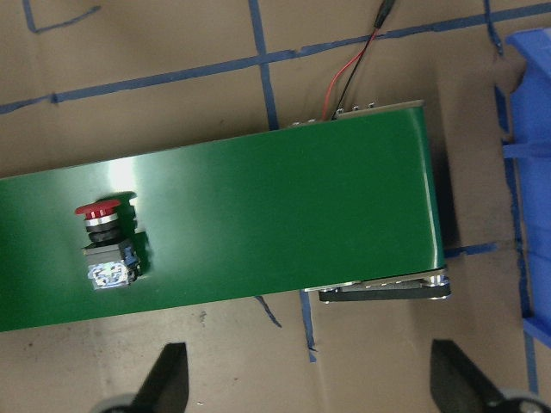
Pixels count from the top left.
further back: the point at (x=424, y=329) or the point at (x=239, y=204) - the point at (x=424, y=329)
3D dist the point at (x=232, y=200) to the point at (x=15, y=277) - 0.231 meters
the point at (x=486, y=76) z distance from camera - 0.416 meters
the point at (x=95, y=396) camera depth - 0.476 meters
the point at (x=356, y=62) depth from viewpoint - 0.420 meters
